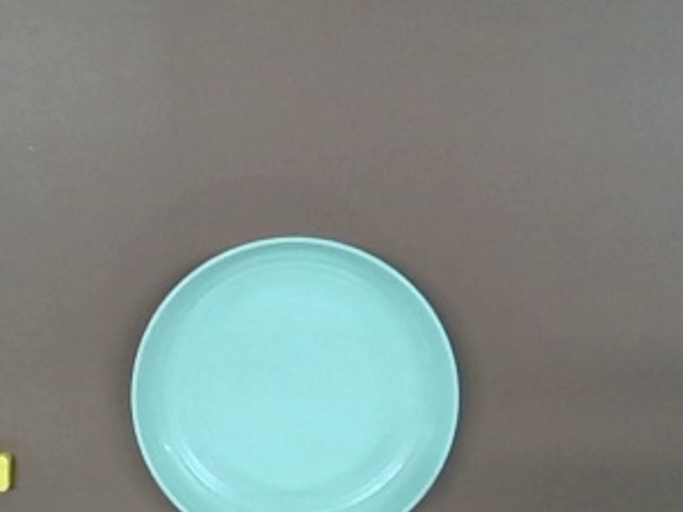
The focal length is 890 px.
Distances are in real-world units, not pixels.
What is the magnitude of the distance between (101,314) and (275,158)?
14.6cm

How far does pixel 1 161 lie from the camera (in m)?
0.537

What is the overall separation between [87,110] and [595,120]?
310 mm

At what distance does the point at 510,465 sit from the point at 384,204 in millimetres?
185

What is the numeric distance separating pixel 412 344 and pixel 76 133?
0.244 m

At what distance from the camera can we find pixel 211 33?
535 mm

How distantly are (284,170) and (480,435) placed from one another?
0.209 meters

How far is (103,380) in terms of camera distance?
0.553 meters

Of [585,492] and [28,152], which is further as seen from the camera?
[585,492]

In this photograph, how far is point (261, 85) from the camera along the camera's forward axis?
0.539 m

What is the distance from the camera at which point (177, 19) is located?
1.749 ft

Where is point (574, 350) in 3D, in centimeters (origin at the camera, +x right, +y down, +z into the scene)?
(14.6, 6.0, 56.3)

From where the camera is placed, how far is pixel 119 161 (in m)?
0.540

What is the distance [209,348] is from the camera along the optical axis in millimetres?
548

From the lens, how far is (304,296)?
547mm

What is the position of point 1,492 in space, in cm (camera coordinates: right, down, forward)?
(-22.2, 15.4, 55.8)

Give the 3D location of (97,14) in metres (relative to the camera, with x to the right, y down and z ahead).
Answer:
(-0.148, -0.146, 0.531)

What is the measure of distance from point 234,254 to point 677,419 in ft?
0.982

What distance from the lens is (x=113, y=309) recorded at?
1.801 ft
